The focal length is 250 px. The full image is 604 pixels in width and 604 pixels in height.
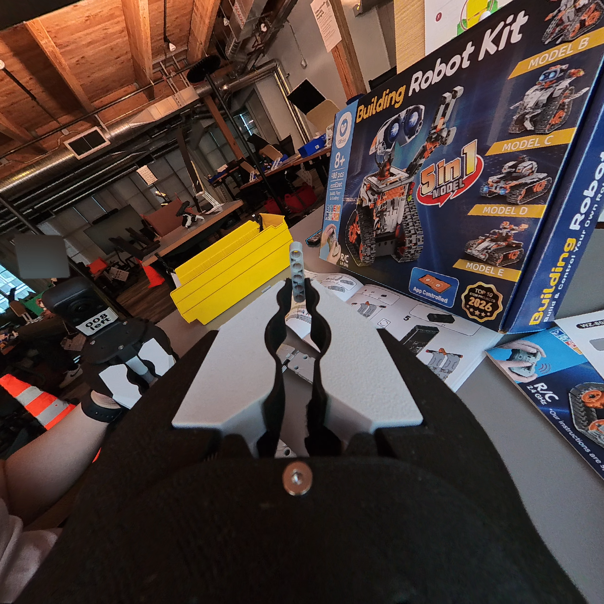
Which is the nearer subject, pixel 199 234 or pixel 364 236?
pixel 364 236

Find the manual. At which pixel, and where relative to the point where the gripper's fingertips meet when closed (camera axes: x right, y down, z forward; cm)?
(386, 307), offset (10.5, 2.0, 15.9)

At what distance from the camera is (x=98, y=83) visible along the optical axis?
4824 mm

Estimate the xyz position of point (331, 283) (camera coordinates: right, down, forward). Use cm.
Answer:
(4.6, -2.8, 39.5)

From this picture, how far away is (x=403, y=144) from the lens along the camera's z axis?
264 millimetres

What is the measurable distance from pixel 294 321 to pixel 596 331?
28.8cm

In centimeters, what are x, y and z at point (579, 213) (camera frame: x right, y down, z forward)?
(17.8, -5.7, 16.3)

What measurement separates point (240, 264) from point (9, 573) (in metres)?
0.47

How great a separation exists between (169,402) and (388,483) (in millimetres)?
57

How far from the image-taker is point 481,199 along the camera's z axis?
19.5 centimetres

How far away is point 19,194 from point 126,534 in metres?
7.51

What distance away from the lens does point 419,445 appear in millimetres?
59

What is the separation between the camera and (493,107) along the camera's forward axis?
18.5 cm

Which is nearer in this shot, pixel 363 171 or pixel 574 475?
pixel 574 475

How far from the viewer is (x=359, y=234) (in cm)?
34.1

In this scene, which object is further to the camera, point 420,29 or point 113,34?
point 113,34

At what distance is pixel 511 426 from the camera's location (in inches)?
6.73

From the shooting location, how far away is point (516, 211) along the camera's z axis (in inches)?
6.90
